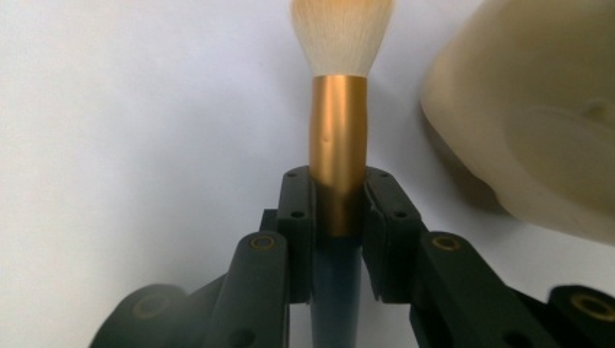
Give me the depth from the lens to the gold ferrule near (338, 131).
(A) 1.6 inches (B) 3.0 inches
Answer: B
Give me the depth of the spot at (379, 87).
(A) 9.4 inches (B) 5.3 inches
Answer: B
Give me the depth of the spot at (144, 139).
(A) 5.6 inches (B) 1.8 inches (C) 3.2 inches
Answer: A
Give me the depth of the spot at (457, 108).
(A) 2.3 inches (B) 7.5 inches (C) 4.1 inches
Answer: C
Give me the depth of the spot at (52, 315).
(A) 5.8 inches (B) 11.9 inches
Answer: A
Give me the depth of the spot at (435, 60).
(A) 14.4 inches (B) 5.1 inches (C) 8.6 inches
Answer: B
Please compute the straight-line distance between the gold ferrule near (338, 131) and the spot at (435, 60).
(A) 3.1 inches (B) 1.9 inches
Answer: A
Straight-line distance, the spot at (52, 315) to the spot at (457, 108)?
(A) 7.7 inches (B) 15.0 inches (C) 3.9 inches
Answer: A
